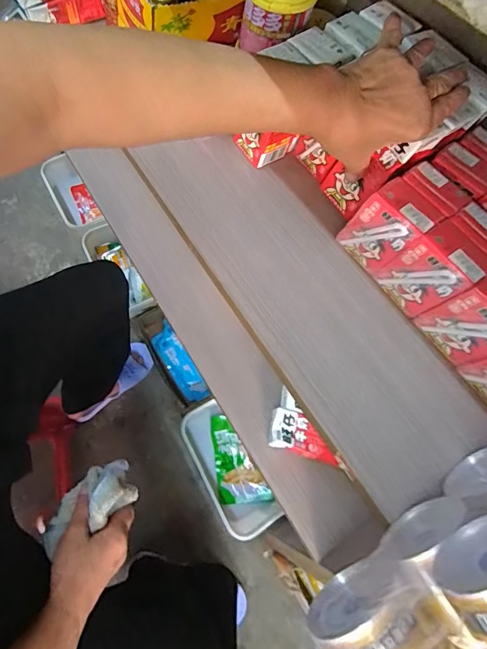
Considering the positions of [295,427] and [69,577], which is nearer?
[69,577]

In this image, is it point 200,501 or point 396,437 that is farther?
point 200,501

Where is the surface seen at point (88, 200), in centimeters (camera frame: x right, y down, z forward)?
(-40.2, -32.7, 99.6)

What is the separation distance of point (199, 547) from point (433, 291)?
2.738 feet

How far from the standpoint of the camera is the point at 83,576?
455 millimetres

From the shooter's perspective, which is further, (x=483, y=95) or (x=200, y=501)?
(x=200, y=501)

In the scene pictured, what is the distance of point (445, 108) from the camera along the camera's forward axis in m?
0.328

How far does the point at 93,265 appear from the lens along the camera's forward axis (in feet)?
2.076

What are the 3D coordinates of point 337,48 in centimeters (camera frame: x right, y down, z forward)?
(8.6, -25.1, 35.1)

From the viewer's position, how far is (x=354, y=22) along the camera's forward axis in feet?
1.189

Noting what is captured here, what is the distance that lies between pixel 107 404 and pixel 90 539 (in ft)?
1.797

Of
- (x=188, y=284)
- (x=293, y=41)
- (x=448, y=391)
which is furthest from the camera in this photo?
(x=188, y=284)

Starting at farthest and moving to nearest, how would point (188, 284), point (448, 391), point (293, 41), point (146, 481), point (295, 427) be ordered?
point (146, 481) > point (188, 284) > point (295, 427) > point (448, 391) > point (293, 41)

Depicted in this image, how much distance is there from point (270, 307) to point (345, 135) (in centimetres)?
16.7

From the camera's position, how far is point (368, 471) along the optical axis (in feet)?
1.273

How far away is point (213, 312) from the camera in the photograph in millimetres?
744

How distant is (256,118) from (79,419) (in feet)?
2.759

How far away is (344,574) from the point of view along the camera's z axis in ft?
1.165

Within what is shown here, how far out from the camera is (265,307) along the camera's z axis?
16.05 inches

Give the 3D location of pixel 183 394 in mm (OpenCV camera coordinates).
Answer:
(-141, 134, 977)

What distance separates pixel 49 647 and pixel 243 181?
457 millimetres

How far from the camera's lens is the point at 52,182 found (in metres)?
0.967

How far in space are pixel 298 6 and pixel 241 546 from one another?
1013 mm
